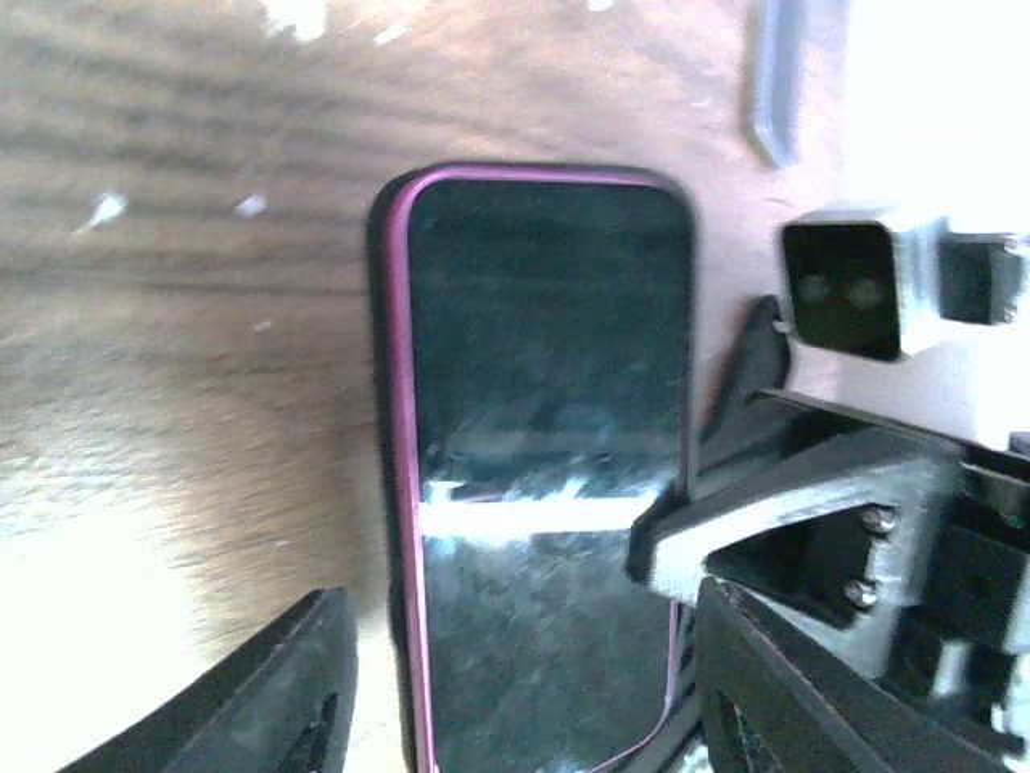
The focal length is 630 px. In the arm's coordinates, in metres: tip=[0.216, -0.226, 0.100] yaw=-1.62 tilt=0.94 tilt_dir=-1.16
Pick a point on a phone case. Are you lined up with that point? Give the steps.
Phone case: at (388, 258)
Where the gripper would land if it went straight down: (222, 515)
Offset right in the image ≈ 0.003 m
Offset up in the image ≈ 0.057 m
Image right, in the arm's axes = (cos(yaw), sin(yaw)) = (cos(-1.62), sin(-1.62)) = (-0.049, -0.999)
Image up, in the arm's axes = (-sin(yaw), cos(yaw)) = (0.999, -0.049)
Move = offset right * image right + offset up * image up = 0.003 * (-0.049, -0.999) + 0.057 * (0.999, -0.049) = (0.057, -0.006) m
New position = tip + move = (0.216, -0.226) + (0.057, -0.006) = (0.273, -0.232) m
Length of the move = sqrt(0.057^2 + (-0.006)^2) = 0.057 m
Lined up (within 0.02 m)? 0.057 >= 0.02, so no
